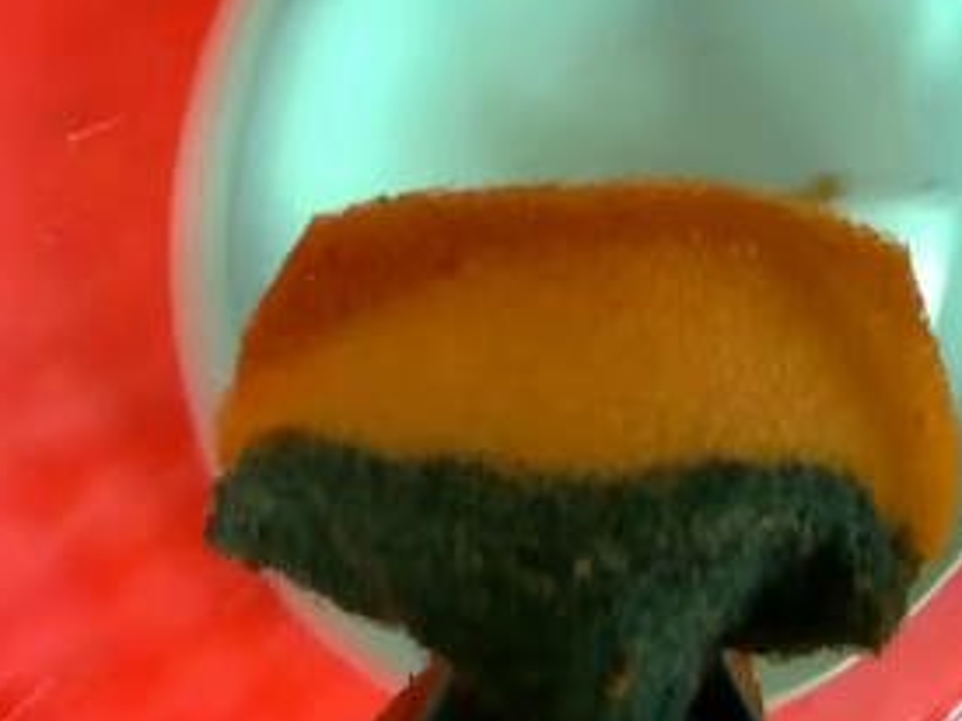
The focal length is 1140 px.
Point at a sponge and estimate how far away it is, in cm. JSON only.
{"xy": [589, 432], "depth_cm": 6.8}
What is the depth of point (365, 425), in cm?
7.3
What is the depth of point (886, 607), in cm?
7.8
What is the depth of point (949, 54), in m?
0.235
